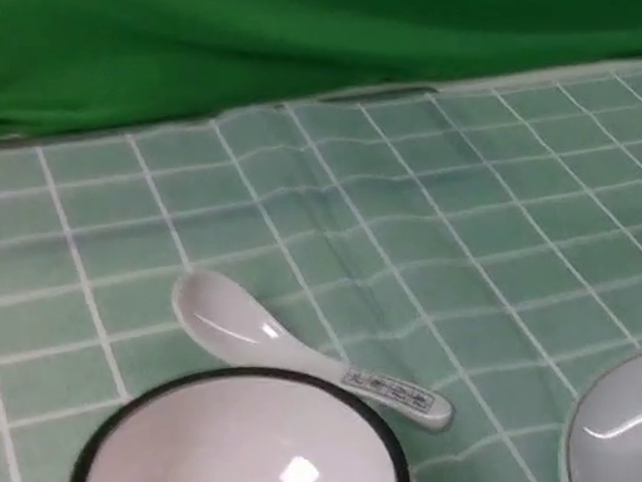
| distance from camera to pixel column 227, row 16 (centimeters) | 66.1 |
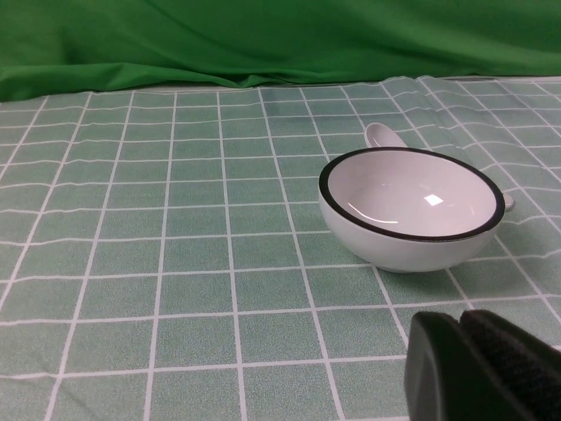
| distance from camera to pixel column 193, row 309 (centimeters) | 31.8 |
